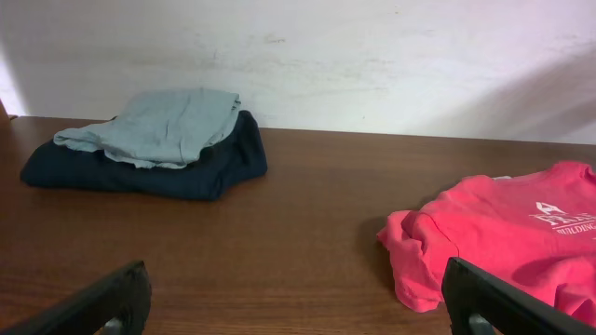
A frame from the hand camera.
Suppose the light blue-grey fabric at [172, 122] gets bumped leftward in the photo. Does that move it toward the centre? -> no
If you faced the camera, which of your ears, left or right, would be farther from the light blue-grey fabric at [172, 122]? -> left
